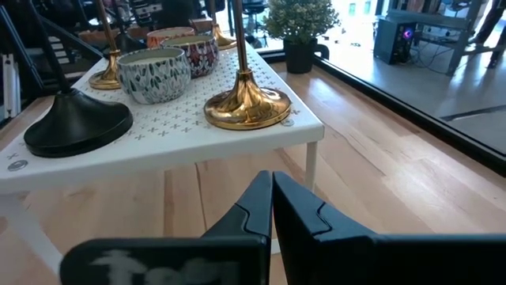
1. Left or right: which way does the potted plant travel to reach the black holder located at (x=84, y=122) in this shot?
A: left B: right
A
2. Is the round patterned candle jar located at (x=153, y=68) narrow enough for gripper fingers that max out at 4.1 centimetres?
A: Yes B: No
B
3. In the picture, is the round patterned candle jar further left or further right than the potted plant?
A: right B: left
B
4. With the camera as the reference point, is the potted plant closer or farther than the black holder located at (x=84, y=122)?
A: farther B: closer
A
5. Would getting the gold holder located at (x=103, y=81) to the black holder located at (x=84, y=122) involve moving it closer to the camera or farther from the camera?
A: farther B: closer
B
